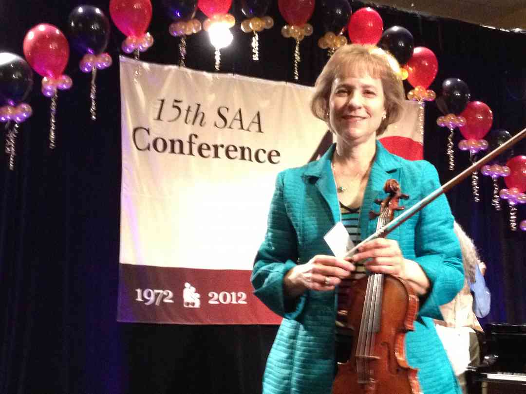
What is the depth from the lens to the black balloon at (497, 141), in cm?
465.6
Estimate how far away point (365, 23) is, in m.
4.02
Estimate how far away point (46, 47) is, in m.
3.30
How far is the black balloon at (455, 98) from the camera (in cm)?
435.2
